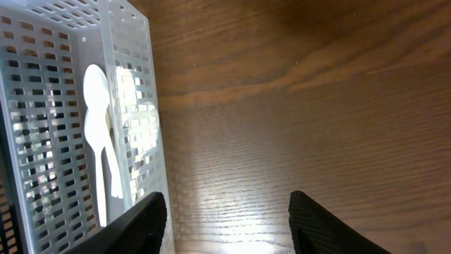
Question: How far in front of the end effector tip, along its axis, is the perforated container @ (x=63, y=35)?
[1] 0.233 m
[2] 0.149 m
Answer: 1

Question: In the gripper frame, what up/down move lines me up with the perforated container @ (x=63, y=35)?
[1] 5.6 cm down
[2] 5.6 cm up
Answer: 2

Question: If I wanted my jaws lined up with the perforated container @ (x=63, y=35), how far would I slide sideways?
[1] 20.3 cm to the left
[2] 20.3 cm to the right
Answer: 1

